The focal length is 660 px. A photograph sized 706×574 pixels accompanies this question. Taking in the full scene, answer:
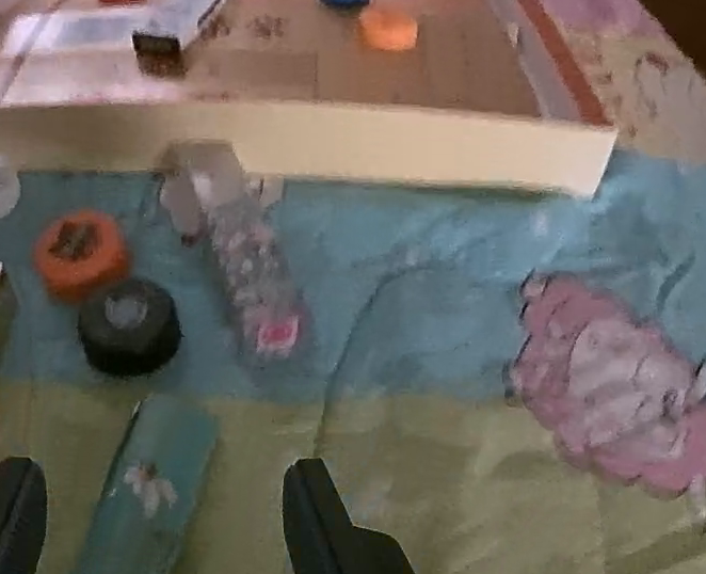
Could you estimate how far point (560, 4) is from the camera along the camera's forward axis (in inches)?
14.97

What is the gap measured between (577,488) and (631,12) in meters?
0.352

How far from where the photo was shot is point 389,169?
237 millimetres

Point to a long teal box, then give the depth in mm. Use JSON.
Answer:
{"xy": [137, 542], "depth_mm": 137}

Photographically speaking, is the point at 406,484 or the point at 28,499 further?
the point at 406,484

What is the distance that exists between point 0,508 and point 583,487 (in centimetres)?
14.7

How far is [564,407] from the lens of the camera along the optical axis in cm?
18.6

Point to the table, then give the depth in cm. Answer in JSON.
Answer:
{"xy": [449, 428], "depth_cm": 17.8}

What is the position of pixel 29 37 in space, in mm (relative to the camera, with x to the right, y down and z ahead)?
(-164, -136, 301)

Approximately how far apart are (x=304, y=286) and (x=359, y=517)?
77 millimetres

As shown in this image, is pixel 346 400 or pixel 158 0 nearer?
pixel 346 400

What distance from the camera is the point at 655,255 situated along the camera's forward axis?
0.234m

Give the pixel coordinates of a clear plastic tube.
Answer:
[246,257]

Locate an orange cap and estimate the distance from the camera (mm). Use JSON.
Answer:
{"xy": [81, 254], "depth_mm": 193}

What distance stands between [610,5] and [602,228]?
240 millimetres

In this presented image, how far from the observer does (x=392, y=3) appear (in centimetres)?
34.1

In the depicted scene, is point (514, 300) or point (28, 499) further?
point (514, 300)

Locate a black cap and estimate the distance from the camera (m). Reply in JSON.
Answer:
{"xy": [129, 323], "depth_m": 0.177}

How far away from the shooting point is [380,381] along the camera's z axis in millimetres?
186

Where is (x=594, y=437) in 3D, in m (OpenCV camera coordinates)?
(0.073, 0.042, 0.180)

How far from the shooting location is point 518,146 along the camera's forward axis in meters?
0.229

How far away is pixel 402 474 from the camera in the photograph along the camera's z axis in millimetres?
167
